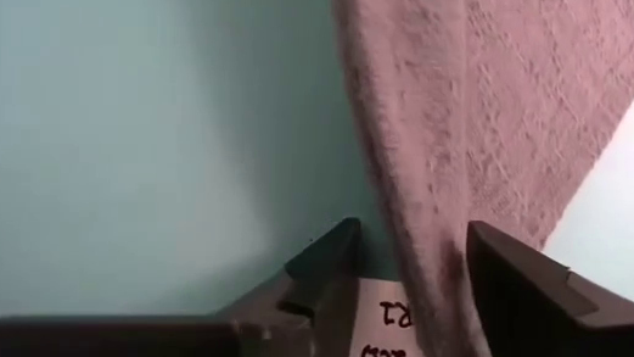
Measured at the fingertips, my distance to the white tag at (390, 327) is 2.4 cm.
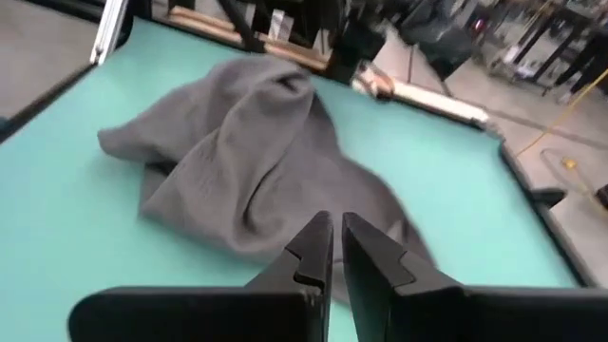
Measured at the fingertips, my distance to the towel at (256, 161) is 23.0 cm.
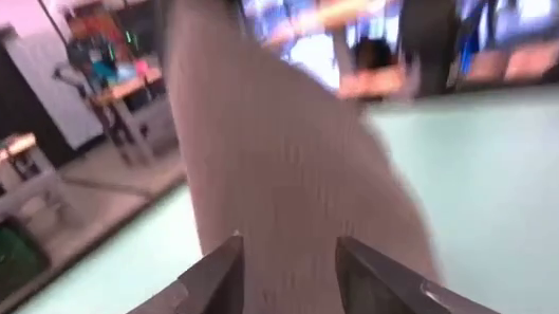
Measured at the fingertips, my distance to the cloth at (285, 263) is 3.8 cm.
